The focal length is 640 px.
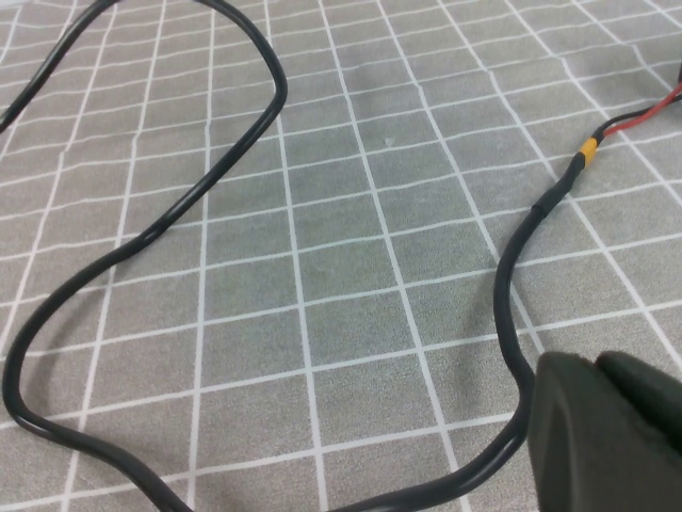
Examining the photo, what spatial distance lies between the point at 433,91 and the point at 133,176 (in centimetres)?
21.6

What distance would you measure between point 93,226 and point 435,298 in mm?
219

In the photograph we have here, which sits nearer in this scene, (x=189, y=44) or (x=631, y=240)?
(x=631, y=240)

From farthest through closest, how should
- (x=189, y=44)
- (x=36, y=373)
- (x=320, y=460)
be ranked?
(x=189, y=44), (x=36, y=373), (x=320, y=460)

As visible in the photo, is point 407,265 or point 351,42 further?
point 351,42

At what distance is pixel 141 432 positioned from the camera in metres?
0.282

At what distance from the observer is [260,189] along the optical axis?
1.321 feet

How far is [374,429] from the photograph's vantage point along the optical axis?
0.866 feet

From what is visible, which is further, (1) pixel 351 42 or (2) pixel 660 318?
(1) pixel 351 42

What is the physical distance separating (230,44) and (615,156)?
1.130 feet

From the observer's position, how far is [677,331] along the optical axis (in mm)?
274

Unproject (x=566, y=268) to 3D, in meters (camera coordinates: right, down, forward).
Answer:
(0.112, 0.002, 0.313)

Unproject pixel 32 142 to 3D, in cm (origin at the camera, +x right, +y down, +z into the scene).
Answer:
(-22.7, -9.2, 49.1)

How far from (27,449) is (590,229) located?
285 mm

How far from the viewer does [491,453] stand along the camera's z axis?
236 millimetres

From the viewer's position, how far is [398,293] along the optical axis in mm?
319

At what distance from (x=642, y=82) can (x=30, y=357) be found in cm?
40.3

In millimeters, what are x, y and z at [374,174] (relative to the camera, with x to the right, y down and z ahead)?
(25, -55, 396)

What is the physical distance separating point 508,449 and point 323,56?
0.381 meters

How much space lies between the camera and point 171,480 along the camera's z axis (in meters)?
0.262

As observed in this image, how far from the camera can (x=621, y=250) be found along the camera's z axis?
1.034 feet

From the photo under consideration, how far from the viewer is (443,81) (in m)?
0.468

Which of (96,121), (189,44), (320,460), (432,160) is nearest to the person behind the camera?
(320,460)
